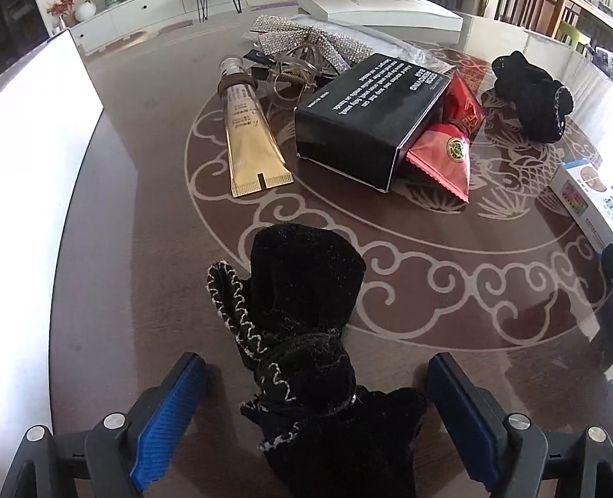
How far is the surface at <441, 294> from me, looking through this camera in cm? 13.0
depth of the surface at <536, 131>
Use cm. 18.0
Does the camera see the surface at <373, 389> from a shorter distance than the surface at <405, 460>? no
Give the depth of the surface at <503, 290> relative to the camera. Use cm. 12.9
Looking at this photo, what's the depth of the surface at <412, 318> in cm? 12.5
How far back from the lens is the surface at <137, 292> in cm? 13.7
